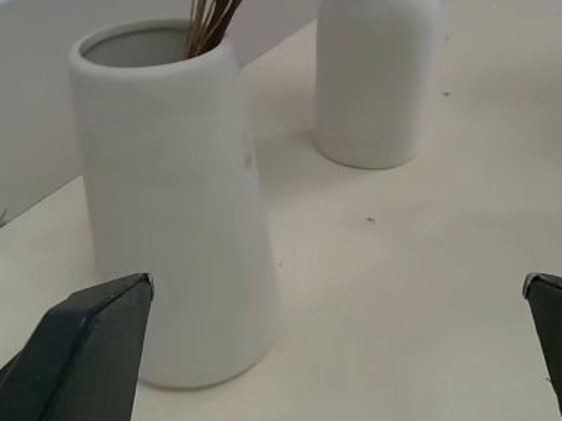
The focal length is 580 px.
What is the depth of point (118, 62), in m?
0.208
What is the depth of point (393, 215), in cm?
34.7
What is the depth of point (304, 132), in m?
0.430
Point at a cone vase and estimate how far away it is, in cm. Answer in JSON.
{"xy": [181, 202], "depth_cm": 19.9}
